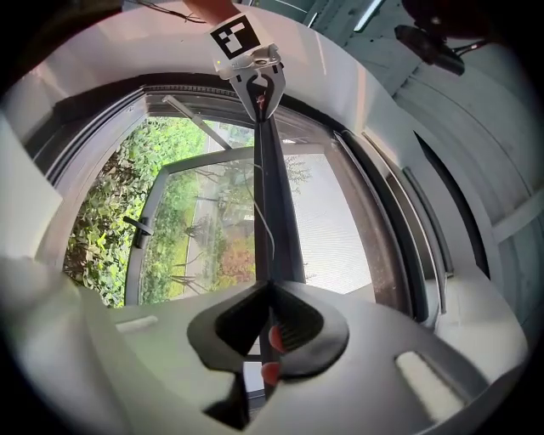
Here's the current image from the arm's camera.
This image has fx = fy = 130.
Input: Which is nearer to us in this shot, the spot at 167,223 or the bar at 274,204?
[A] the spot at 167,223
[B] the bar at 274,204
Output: [B]
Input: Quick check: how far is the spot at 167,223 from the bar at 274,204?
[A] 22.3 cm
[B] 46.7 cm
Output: [B]
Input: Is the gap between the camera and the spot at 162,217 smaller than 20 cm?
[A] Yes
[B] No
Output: [B]
